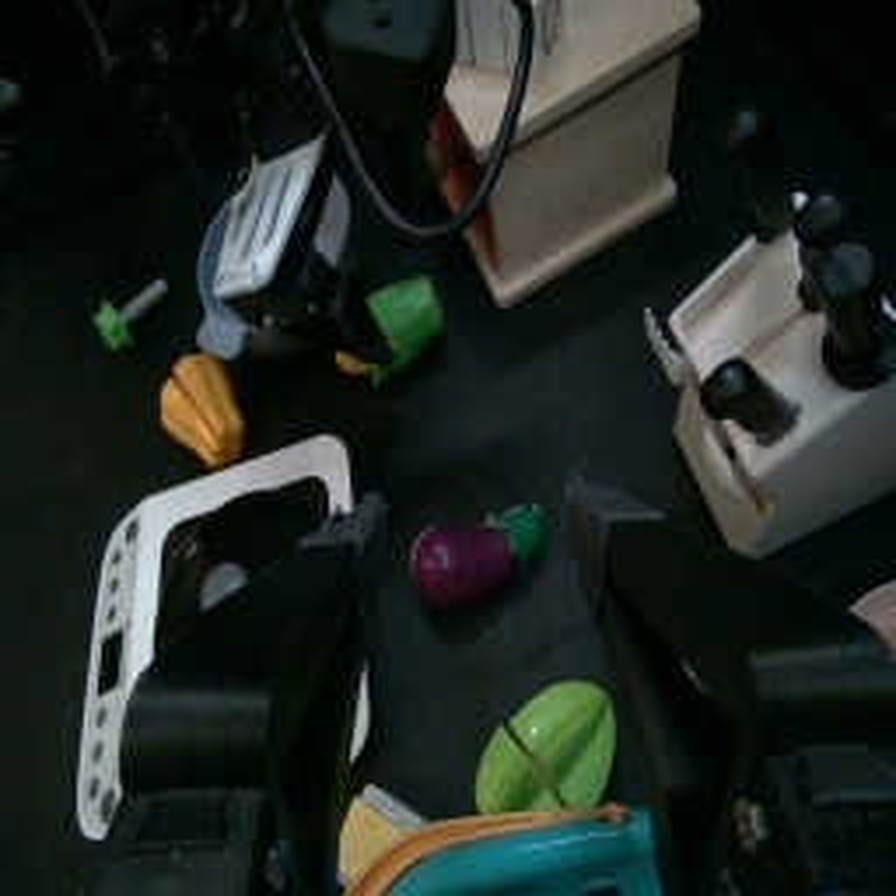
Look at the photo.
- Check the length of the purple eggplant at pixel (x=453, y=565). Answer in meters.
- Roughly 0.075m at its longest.
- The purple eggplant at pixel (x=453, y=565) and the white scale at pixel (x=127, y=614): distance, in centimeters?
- My estimate is 20.1cm.
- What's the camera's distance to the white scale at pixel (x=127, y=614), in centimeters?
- The white scale at pixel (x=127, y=614) sits about 33.1cm away.
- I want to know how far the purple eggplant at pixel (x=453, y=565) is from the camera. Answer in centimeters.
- Around 30.4cm.
